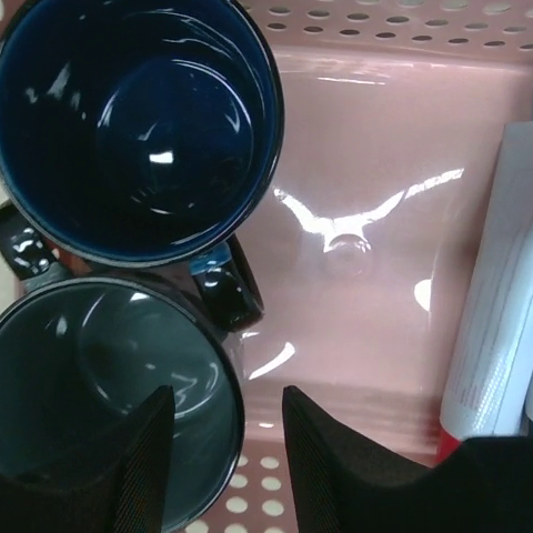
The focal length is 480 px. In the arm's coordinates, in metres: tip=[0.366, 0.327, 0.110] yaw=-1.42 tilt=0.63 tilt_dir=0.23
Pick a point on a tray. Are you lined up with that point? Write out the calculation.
Tray: pixel (412, 72)
Going straight down, the gripper lands at: (228, 390)
Offset right in the image ≈ 0.078 m
Offset up in the image ≈ 0.119 m
Image right, in the arm's axes = (cos(yaw), sin(yaw)) = (cos(-1.42), sin(-1.42)) = (0.150, -0.989)
Image up, in the arm's axes = (-sin(yaw), cos(yaw)) = (0.989, 0.150)
Move = offset right · image right + offset up · image up = 0.078 · (0.150, -0.989) + 0.119 · (0.989, 0.150) = (0.129, -0.059) m
New position = tip + move = (0.366, 0.327) + (0.129, -0.059) = (0.495, 0.268) m
Distance to move = √(0.129² + (-0.059)²) = 0.142 m
Lined up (within 0.02 m)? 0.142 ≥ 0.02, so no
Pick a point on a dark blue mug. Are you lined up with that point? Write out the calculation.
Dark blue mug: pixel (134, 106)
Going straight down, the gripper lands at: (228, 390)
Offset right in the image ≈ -0.046 m
Offset up in the image ≈ 0.102 m
Image right, in the arm's axes = (cos(yaw), sin(yaw)) = (cos(-1.42), sin(-1.42)) = (0.150, -0.989)
Image up, in the arm's axes = (-sin(yaw), cos(yaw)) = (0.989, 0.150)
Move = offset right · image right + offset up · image up = -0.046 · (0.150, -0.989) + 0.102 · (0.989, 0.150) = (0.094, 0.061) m
New position = tip + move = (0.366, 0.327) + (0.094, 0.061) = (0.460, 0.388) m
Distance to move = √(0.094² + 0.061²) = 0.112 m
Lined up (within 0.02 m)? 0.112 ≥ 0.02, so no
